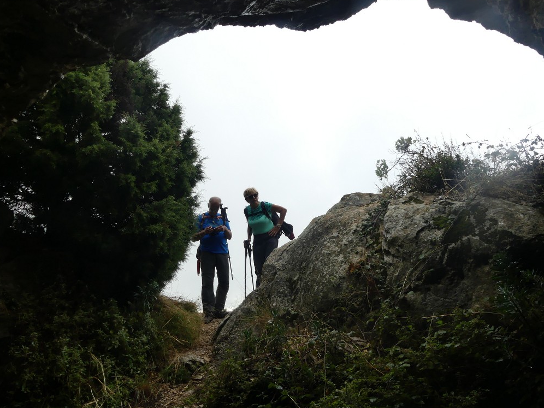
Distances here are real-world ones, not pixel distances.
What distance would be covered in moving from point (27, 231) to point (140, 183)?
1.90 m

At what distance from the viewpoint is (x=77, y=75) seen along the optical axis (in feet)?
22.5

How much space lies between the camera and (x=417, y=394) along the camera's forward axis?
3.26 metres

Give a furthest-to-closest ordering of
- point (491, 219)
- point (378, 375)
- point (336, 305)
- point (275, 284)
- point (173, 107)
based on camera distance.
point (173, 107) > point (275, 284) > point (336, 305) > point (491, 219) > point (378, 375)

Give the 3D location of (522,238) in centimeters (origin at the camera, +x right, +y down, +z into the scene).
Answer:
(266, 37, 457)

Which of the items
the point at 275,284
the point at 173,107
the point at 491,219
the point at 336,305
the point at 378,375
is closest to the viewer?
the point at 378,375

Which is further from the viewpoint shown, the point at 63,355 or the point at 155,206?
the point at 155,206

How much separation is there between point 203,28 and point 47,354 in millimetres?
4476

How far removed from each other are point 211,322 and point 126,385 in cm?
309

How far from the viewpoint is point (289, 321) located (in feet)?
20.5

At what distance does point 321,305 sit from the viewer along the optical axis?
241 inches

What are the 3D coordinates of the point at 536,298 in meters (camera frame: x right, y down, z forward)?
(2.11, 0.75, 3.42)

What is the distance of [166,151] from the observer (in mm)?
8168

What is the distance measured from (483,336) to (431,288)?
1537mm

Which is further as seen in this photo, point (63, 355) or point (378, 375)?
point (63, 355)

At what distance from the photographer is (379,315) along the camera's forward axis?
4864 mm

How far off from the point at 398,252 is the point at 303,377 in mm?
2211

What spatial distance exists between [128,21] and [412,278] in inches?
165

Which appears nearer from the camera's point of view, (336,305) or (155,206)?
(336,305)

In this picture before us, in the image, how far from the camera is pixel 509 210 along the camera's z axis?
502cm

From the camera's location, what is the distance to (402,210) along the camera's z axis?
6.33 m

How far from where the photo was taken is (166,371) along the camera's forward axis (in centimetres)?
634

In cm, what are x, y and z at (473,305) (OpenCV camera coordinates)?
(206, 104, 440)
